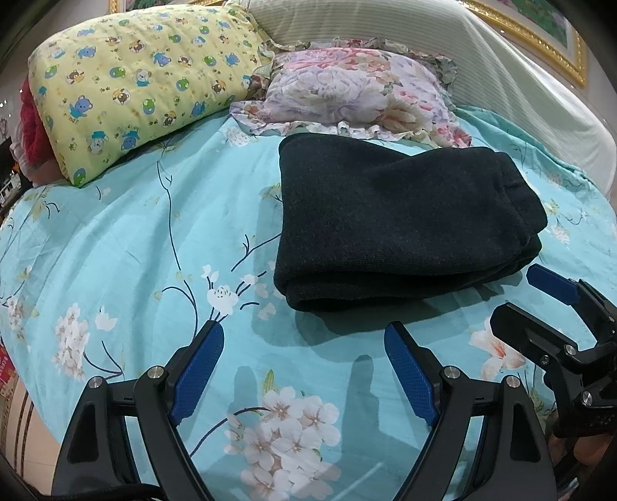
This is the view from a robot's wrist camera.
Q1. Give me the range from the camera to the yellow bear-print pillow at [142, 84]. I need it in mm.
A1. The depth is 221 mm.

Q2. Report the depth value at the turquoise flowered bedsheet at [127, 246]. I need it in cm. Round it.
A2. It's about 18 cm away.

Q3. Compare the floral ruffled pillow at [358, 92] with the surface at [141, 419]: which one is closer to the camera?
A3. That would be the surface at [141, 419].

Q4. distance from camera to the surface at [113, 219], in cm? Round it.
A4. It's about 21 cm away.

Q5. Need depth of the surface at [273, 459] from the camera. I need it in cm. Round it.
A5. I'd estimate 9 cm.

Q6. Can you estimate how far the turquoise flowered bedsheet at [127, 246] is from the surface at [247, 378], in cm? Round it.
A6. ~16 cm

